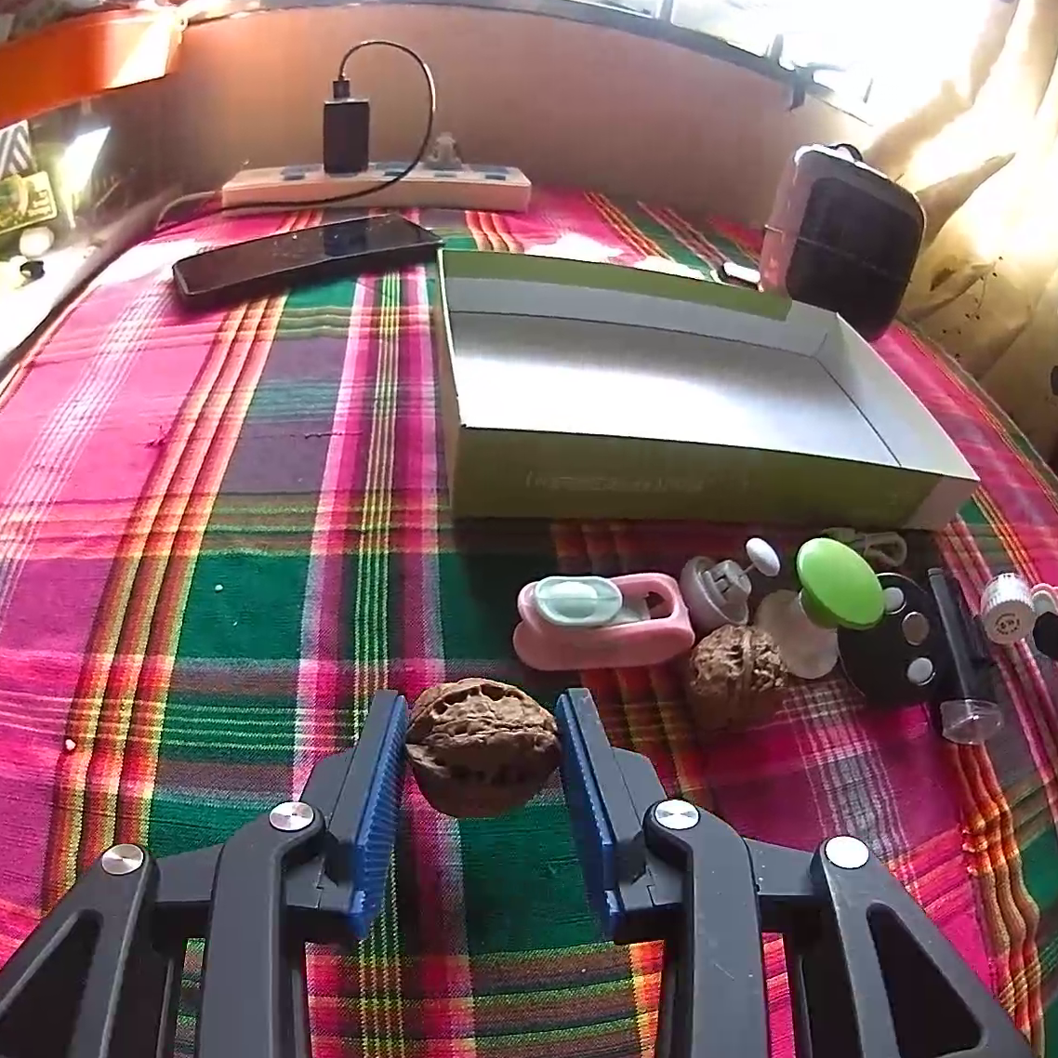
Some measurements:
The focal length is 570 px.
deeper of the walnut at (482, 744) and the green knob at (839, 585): The green knob.
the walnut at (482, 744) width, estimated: 2.8 cm.
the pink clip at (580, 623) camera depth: 13.7 cm.
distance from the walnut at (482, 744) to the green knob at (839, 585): 11.6 cm.
